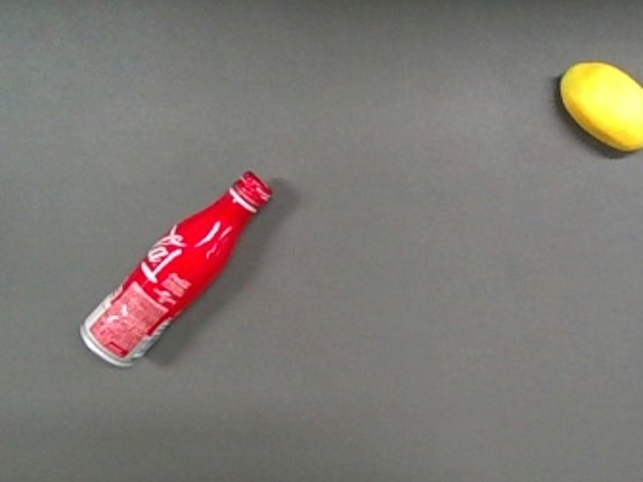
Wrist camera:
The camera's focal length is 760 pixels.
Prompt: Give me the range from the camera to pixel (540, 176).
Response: 56.8cm from the camera.

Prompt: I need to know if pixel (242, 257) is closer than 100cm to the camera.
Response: Yes.

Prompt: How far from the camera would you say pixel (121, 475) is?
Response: 62.9cm from the camera.

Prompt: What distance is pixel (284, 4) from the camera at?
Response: About 58.2cm.

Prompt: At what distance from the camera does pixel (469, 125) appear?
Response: That's 57.2cm.

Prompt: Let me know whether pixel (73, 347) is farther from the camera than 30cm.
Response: Yes.

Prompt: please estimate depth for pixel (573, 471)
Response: Looks like 58.7cm.

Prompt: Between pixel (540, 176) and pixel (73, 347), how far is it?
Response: Roughly 38.6cm in a straight line.

